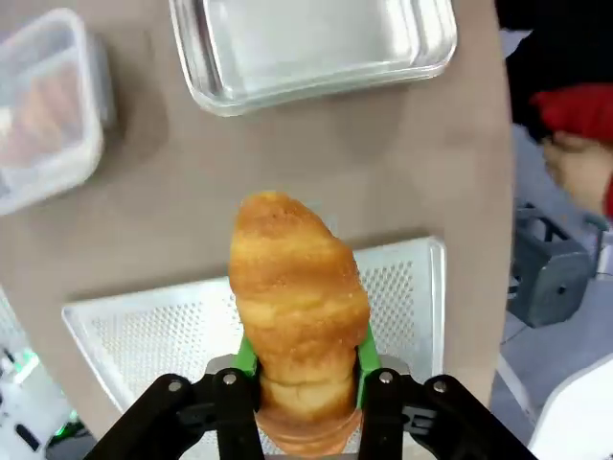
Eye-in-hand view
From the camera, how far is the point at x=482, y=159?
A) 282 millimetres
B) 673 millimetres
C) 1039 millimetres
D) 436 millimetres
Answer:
A)
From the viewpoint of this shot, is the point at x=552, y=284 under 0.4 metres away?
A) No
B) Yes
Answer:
A)
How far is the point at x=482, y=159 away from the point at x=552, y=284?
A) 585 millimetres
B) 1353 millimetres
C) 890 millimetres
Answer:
C)
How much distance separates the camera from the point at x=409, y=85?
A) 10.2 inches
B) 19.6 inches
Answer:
A)
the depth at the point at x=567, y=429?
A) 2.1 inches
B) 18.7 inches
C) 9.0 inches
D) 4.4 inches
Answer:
B)
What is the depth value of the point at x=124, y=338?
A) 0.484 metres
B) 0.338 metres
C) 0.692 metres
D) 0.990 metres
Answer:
B)
